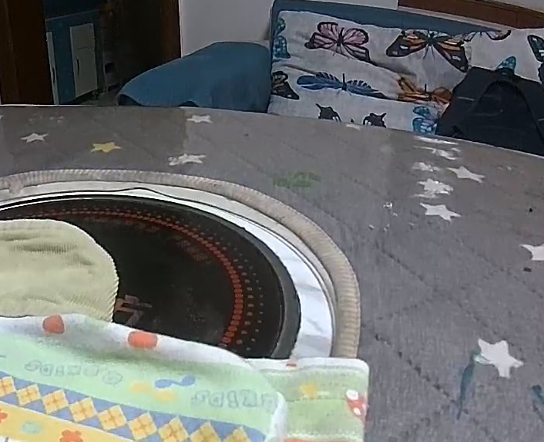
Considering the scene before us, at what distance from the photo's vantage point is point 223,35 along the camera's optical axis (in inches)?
80.49

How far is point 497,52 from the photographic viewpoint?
62.89 inches

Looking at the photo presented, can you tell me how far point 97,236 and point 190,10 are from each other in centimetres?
191.8

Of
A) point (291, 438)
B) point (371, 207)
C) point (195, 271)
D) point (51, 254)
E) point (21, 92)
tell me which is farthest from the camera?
point (21, 92)

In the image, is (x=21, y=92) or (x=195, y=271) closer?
(x=195, y=271)

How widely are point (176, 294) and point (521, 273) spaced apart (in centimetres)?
18.3

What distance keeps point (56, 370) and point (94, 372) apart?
0.045 feet

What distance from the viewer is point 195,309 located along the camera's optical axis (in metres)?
0.246

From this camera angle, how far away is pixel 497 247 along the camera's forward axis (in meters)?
0.316

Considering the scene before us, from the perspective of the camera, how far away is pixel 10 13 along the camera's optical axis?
2.222 m

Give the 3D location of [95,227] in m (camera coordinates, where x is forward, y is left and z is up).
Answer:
(0.313, 0.099, -0.002)

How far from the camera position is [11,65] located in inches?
90.51

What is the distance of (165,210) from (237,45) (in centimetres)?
150.5

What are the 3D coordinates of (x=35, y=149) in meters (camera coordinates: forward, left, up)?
(0.433, 0.187, 0.064)

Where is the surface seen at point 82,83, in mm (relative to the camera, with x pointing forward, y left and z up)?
(3288, 1107, 870)

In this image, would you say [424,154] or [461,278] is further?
[424,154]

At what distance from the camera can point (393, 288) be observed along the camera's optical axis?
26.4cm

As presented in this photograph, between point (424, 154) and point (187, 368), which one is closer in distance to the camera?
point (187, 368)

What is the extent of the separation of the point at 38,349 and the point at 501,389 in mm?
174

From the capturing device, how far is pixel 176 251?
0.292 m

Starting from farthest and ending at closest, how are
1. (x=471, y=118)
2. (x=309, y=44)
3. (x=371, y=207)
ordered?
1. (x=309, y=44)
2. (x=471, y=118)
3. (x=371, y=207)

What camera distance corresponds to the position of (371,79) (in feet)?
5.499

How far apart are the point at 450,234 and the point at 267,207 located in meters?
0.109
